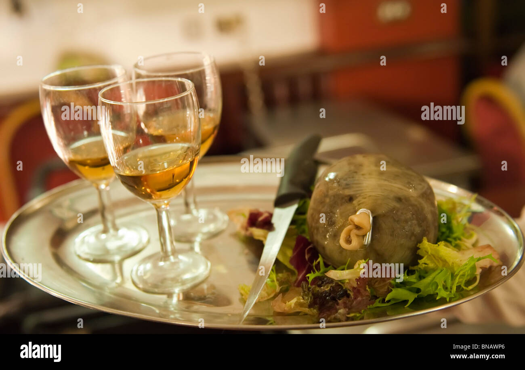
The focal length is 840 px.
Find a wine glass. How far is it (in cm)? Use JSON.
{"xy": [157, 166], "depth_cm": 57.9}
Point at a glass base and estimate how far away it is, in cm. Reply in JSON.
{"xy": [170, 273], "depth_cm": 60.7}
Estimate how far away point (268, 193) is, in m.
0.73
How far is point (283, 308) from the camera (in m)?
0.55
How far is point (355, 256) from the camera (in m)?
0.56
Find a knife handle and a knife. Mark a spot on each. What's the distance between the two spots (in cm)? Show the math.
Knife handle: pixel (299, 171), depth ~ 66.0 cm
Knife: pixel (284, 209), depth ~ 63.3 cm
Difference across the image ~ 3.1 cm
Depth difference = 66.0 - 63.3 = 2.7 cm
Total distance = sqrt(difference across the image**2 + depth difference**2) = sqrt(3.1**2 + 2.7**2) = 4.1 cm
